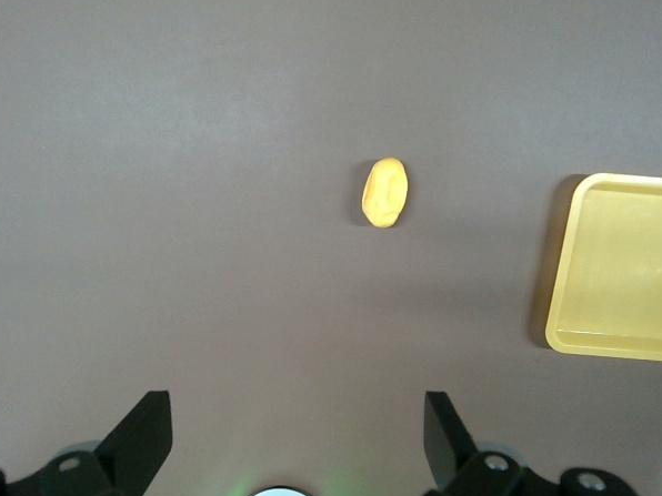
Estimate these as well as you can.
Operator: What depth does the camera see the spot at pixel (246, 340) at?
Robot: 65.6 centimeters or so.
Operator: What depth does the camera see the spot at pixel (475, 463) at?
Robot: 10.6 centimeters or so.
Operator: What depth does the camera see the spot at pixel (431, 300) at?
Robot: 63.9 centimeters or so.
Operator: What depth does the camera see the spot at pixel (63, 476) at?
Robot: 9.8 centimeters or so.
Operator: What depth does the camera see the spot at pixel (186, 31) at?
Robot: 57.7 centimeters or so.
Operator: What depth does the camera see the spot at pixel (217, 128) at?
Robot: 60.0 centimeters or so.
